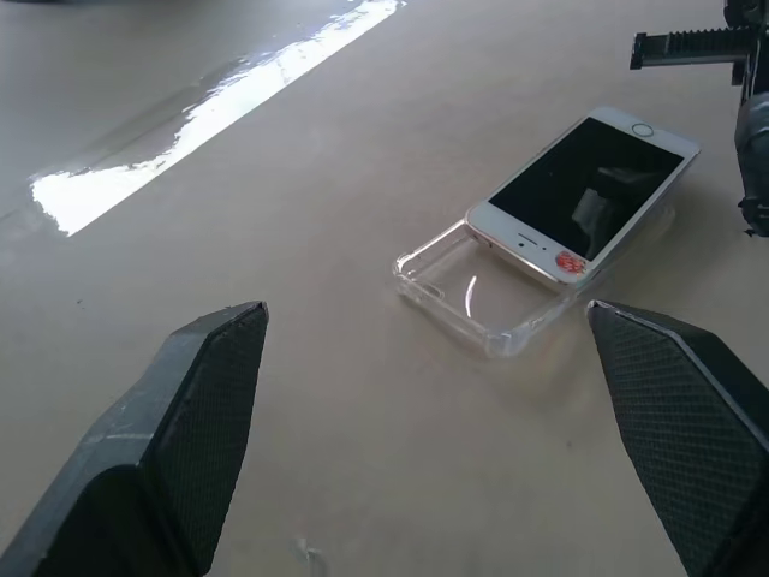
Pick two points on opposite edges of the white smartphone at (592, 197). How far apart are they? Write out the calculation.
Physical size: about 5.4 cm
Edge pixels: (541, 152), (631, 231)
Size in the image = sqrt((631 - 541)^2 + (231 - 152)^2) = 120 px
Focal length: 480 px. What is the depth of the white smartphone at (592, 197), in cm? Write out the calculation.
Depth = focal length * physical size / size in the image = 480 * 5.4 / 120 = 21.6 cm
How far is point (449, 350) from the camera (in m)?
0.165
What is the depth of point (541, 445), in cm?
14.1
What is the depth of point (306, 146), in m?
0.240
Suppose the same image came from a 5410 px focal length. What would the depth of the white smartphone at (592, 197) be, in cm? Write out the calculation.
Depth = focal length * physical size / size in the image = 5410 * 5.4 / 120 = 243.5 cm
